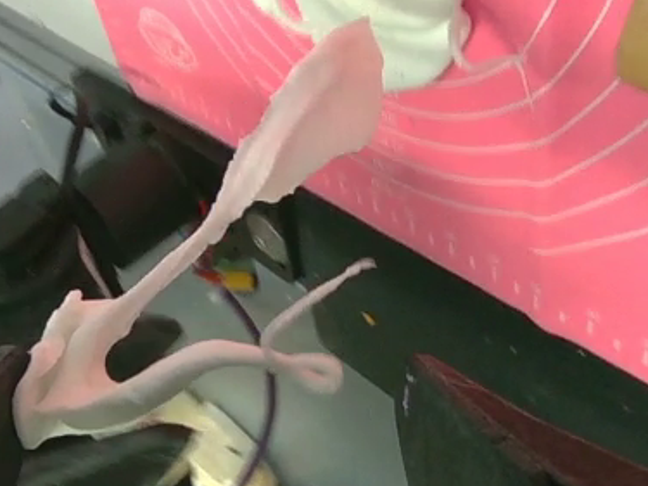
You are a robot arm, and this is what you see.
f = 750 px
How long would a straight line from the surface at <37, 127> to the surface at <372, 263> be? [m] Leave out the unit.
0.416

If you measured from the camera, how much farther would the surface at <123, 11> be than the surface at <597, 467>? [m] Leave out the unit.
0.292

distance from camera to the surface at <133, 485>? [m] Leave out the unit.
0.207

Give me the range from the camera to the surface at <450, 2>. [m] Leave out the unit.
0.212

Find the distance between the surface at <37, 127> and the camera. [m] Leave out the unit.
0.638

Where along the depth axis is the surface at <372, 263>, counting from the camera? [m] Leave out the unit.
0.344

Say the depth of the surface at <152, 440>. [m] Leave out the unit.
0.198

